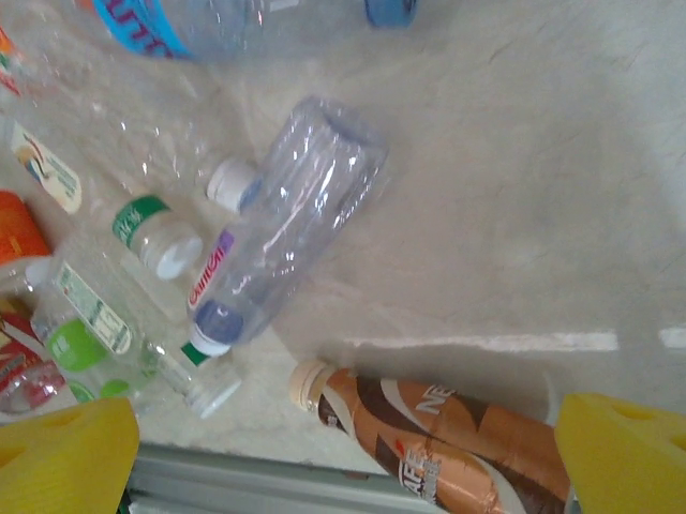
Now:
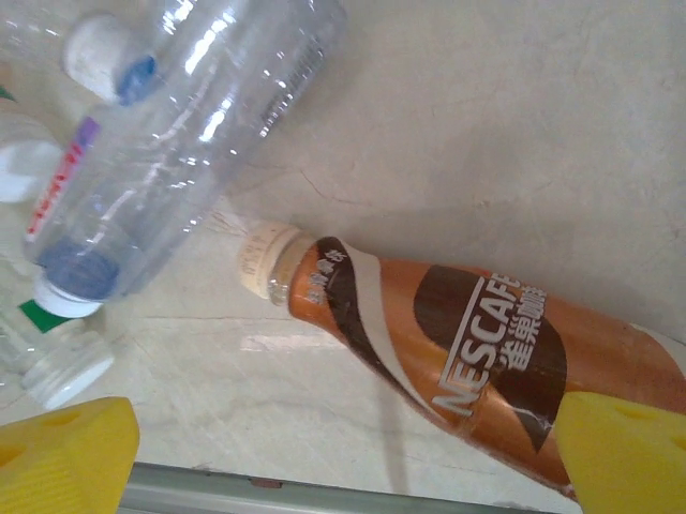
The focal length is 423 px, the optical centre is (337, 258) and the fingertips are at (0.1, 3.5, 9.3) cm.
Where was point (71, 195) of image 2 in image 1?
[216, 279]
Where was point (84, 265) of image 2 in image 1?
[224, 322]
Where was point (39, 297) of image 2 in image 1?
[194, 342]
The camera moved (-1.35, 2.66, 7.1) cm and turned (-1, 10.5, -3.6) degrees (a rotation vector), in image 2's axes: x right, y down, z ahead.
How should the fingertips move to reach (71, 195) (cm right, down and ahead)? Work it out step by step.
Same point in image 1: (216, 279)
Lens distortion: small
Without the rotation = (216, 279) rotated by (1, -10.5, 3.6) degrees = (126, 262)
Shift in y = 262 − 195 = 67 px
Pixels from centre = 262 − 258 = 4 px
Depth = (focal length × move down − pixels from centre × move ahead) ÷ shift = (423 × 2.66 − 4 × 7.1) ÷ 67 = (1125.18 − 28.4) ÷ 67 = 1096.78 ÷ 67 = 16.4 cm
Right of the camera ≈ -10.5 cm
Down from the camera ≈ -2.5 cm
From the fingertips = (right, down, depth) − fingertips = (-10.5, -2.5, 16.4) − (0.1, 3.5, 9.3) = (-10.6, -6.0, 7.1) cm
Between the fingers? no
